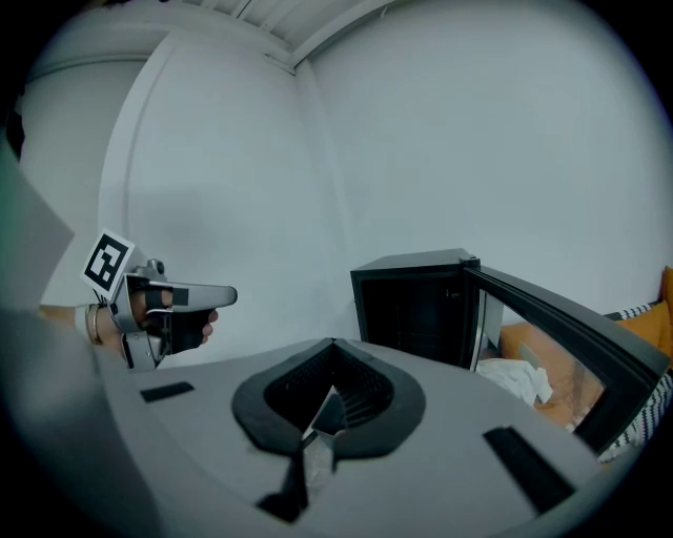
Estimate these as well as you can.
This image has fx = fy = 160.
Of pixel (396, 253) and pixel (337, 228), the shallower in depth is pixel (396, 253).
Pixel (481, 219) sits 0.514 m from the camera.
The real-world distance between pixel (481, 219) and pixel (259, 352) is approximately 1.099 m.
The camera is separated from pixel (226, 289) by 0.175 m.
